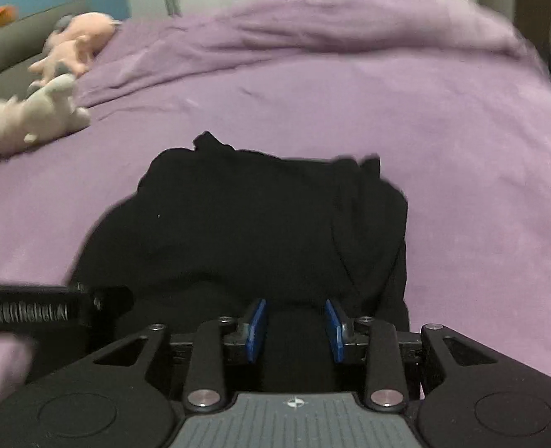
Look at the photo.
Operator: What is the distance between the camera and the spot at pixel (322, 37)? (Unit: cm) Write numbers in words.
Robot: Sixty-four centimetres.
Operator: Tell me how far into the scene the spot at pixel (328, 96) sits, measured from the camera. (Unit: cm) Write numbers in words.
Robot: Forty-one centimetres.
Operator: Which one is more in the foreground, the spot at pixel (127, 181) or the spot at pixel (296, 233)?
Robot: The spot at pixel (296, 233).
Operator: What depth would a depth sensor at the camera report for the spot at pixel (195, 207)? (Unit: cm) Write numbers in words.
Robot: Nineteen centimetres.
Operator: I want to know how far the spot at pixel (336, 3) is from the camera. (Unit: cm) Write numbers in words.
Robot: Sixty-four centimetres.
Operator: Report the depth value at the spot at pixel (423, 135). (Unit: cm) Write numbers in words.
Robot: Twenty-nine centimetres.
